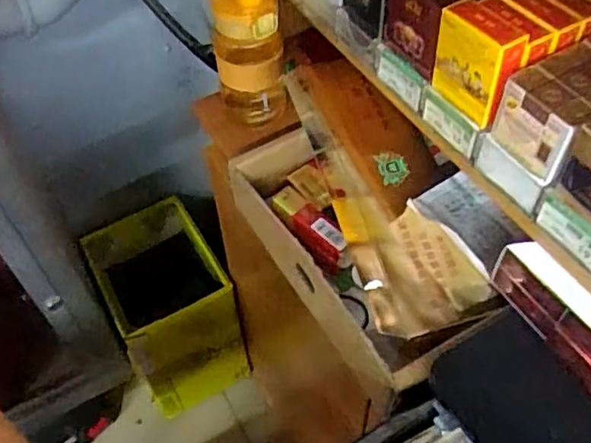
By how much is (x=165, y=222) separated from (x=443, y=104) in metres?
0.847

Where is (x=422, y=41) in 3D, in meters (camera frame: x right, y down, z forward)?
(0.094, -0.136, 0.456)

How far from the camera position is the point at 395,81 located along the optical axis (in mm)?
500

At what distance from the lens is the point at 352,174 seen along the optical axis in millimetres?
637

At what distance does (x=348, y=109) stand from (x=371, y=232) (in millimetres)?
141

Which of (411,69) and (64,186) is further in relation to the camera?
(64,186)

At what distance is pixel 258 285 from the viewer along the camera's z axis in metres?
1.091

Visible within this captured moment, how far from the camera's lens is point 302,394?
1.269 meters

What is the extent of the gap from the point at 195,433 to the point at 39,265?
2.240ft

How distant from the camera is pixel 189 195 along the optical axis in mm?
1254

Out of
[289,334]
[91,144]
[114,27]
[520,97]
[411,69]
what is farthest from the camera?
[289,334]

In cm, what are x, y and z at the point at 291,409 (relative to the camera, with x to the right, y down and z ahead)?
(-1.2, 39.0, 129.2)

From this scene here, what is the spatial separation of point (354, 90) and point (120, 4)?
1.465 ft

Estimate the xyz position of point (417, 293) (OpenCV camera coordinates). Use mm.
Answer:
(127, 74, 657)

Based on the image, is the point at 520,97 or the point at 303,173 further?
the point at 303,173

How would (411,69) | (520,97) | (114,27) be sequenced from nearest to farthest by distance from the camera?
(520,97), (411,69), (114,27)

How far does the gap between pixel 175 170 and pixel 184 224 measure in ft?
0.389

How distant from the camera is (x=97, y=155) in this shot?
3.479 feet

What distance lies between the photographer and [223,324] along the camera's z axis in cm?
116.2

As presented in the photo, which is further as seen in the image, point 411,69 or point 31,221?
point 31,221

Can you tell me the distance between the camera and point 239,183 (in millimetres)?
598

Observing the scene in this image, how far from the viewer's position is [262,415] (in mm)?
1323

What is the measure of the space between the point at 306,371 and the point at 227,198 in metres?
0.465
